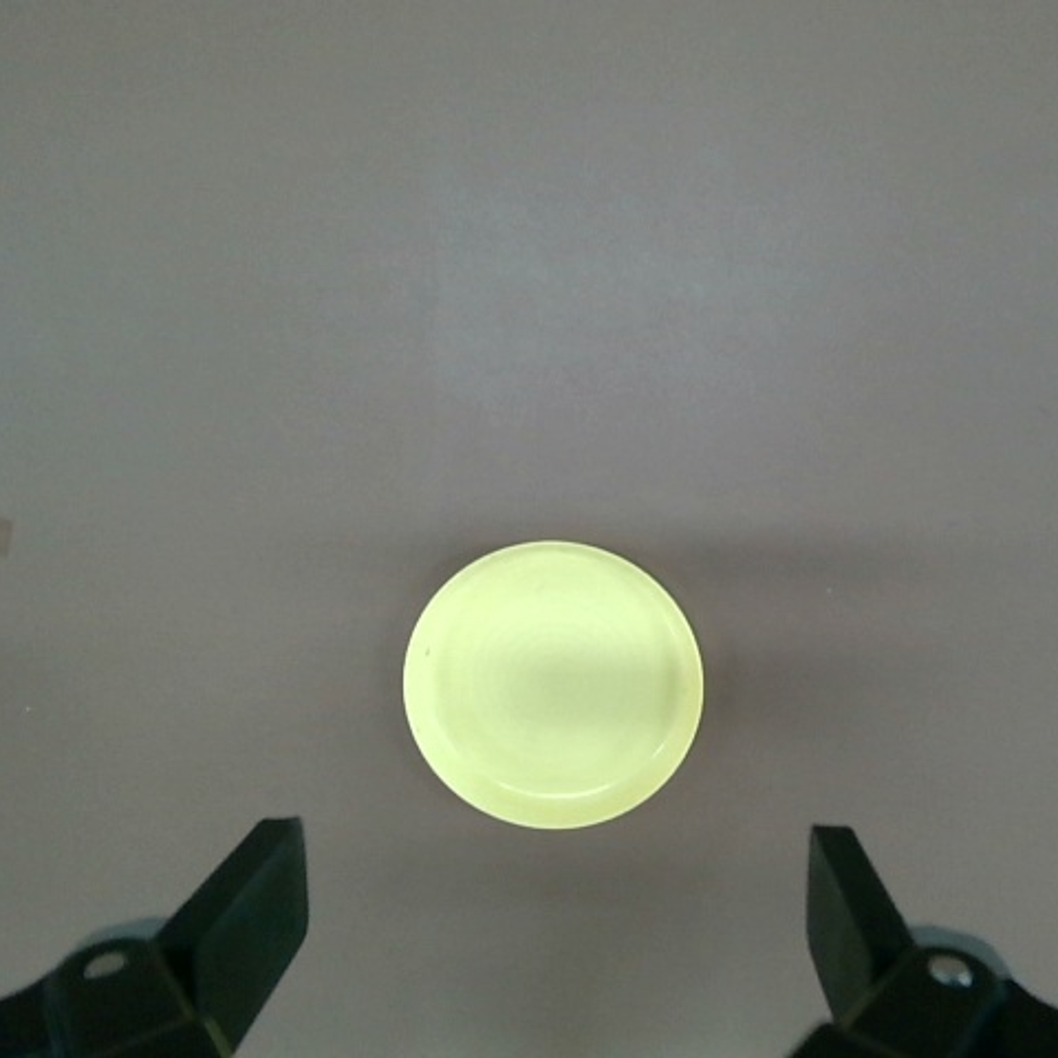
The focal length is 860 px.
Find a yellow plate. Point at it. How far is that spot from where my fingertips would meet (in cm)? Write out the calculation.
Where the fingertips would meet: pixel (564, 842), depth ≈ 16.4 cm
Yellow plate: pixel (554, 671), depth ≈ 54.0 cm
Ahead = object depth - fingertip depth = 54.0 - 16.4 = 37.6 cm
Right of the fingertips ≈ -3.1 cm
Down from the fingertips ≈ 2.8 cm
Total distance = √(ahead² + right² + down²) = √(37.6² + (-3.1)² + 2.8²) = 37.8 cm
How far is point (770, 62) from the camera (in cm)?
49.0
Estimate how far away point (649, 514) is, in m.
0.529
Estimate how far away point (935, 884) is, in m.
0.565
